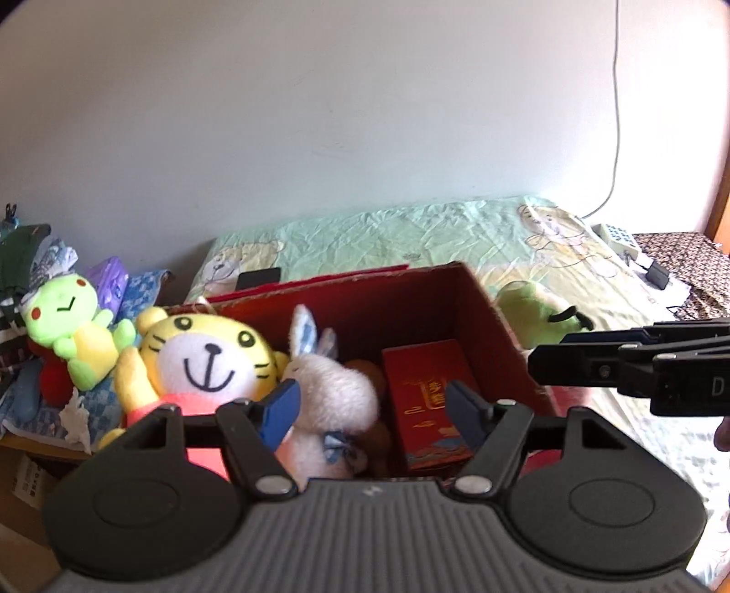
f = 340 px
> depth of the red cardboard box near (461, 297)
Looks like 31.1 centimetres.
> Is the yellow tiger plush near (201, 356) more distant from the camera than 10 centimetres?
Yes.
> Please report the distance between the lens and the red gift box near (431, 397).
Around 29.0 centimetres.
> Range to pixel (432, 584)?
3.6 centimetres from the camera.
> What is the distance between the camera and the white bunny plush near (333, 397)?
Maybe 21.6 centimetres.
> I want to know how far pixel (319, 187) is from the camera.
I'd say 63.6 centimetres.
